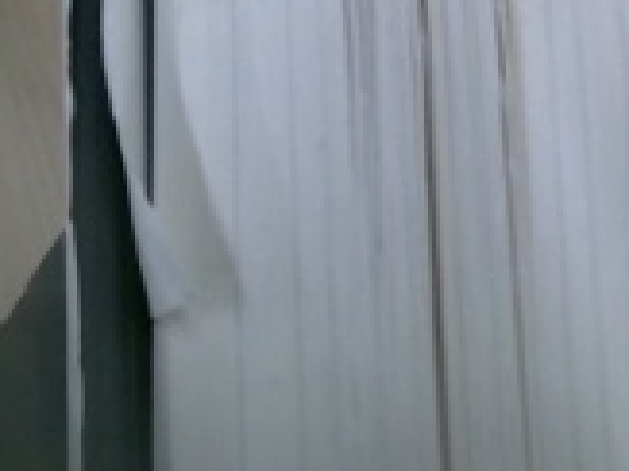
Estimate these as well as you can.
Estimate the camera's range to the page block at pixel (430, 79). Roughly is fine. Answer: Roughly 8 cm from the viewpoint.
How far away from the viewer does the point at (63, 59) sit? Roughly is fine. Answer: I'd estimate 27 cm.
Find the distance between the point at (492, 461) and the point at (48, 117). Roughly is fine. Answer: Close to 23 cm.
Depth estimate for the point at (488, 457), please. Roughly is fine. Answer: Maybe 7 cm.
Depth check: which is nearer the camera, the point at (615, 218) or the point at (48, 117)? Answer: It's the point at (615, 218).
Judge whether the point at (526, 426) lies more than 20 cm away from the camera. Answer: Nope.
